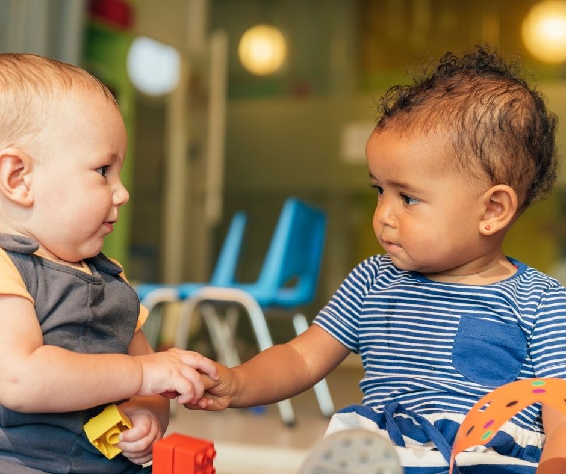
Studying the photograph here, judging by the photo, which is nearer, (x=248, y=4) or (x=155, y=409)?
(x=155, y=409)

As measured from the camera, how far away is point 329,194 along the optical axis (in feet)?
15.9

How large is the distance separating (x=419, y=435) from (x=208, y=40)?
14.9ft

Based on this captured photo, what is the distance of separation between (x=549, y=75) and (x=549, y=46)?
21 cm

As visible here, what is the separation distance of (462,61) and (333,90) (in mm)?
3958

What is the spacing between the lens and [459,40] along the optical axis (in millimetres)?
4684

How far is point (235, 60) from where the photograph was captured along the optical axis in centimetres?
509

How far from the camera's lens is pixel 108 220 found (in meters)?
0.76

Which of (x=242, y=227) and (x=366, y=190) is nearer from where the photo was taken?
(x=242, y=227)

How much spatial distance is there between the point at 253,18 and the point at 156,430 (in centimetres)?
466

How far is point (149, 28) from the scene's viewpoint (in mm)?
4348

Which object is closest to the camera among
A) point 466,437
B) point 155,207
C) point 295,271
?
point 466,437

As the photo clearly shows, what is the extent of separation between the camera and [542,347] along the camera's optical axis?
82 centimetres

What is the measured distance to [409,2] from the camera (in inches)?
190

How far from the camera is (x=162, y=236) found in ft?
15.3

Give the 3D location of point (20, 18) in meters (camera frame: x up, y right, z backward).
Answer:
(0.81, -0.98, -2.77)

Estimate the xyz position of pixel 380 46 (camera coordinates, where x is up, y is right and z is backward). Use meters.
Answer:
(1.25, 0.64, -4.88)

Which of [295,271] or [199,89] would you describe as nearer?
[295,271]

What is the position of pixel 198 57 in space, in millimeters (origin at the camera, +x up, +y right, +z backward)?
(1169, -550, -4824)

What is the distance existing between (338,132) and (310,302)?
2.26 m

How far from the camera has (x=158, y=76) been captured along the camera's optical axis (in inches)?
175

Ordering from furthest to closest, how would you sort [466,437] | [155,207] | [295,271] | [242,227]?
1. [155,207]
2. [242,227]
3. [295,271]
4. [466,437]

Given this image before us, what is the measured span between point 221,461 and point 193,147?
3004mm
